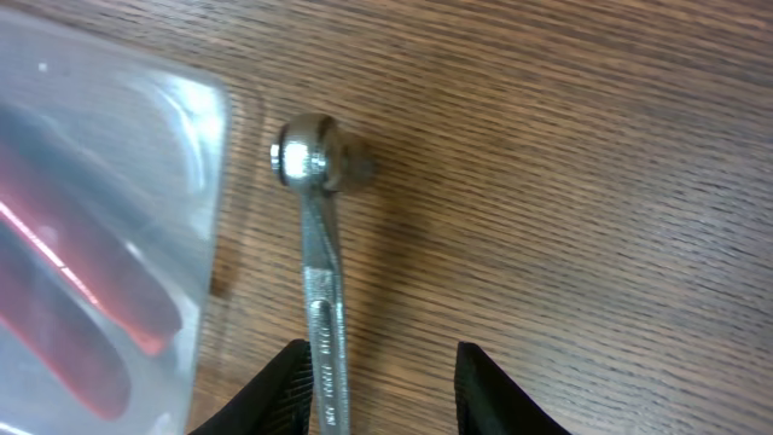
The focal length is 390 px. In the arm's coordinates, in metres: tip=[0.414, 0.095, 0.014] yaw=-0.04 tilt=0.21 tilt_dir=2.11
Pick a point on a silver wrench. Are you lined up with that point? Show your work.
Silver wrench: at (320, 158)
Going straight down, the gripper lands at: (393, 308)
Offset right in the picture ≈ -0.012 m
Offset up in the picture ≈ 0.049 m
Picture right, in the arm's axes = (cos(yaw), sin(yaw)) = (cos(-0.04), sin(-0.04)) = (0.999, -0.040)
Picture up, in the arm's axes = (-sin(yaw), cos(yaw)) = (0.040, 0.999)
Move = offset right * picture right + offset up * picture up = -0.012 * (0.999, -0.040) + 0.049 * (0.040, 0.999) = (-0.010, 0.049) m
Target = tip + move = (0.414, 0.095) + (-0.010, 0.049) = (0.404, 0.144) m
Length of the move = sqrt((-0.010)^2 + 0.049^2) = 0.050 m
Lined up (within 0.02 m)? 0.050 >= 0.02, so no
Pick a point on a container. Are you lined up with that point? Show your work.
Container: at (114, 114)
Going straight down, the gripper lands at: (393, 308)
Offset right in the picture ≈ -0.086 m
Offset up in the picture ≈ 0.058 m
Picture right, in the arm's axes = (cos(yaw), sin(yaw)) = (cos(-0.04), sin(-0.04)) = (0.999, -0.040)
Picture up, in the arm's axes = (-sin(yaw), cos(yaw)) = (0.040, 0.999)
Move = offset right * picture right + offset up * picture up = -0.086 * (0.999, -0.040) + 0.058 * (0.040, 0.999) = (-0.084, 0.061) m
Target = tip + move = (0.414, 0.095) + (-0.084, 0.061) = (0.330, 0.156) m
Length of the move = sqrt((-0.084)^2 + 0.061^2) = 0.104 m
Lined up (within 0.02 m)? 0.104 >= 0.02, so no
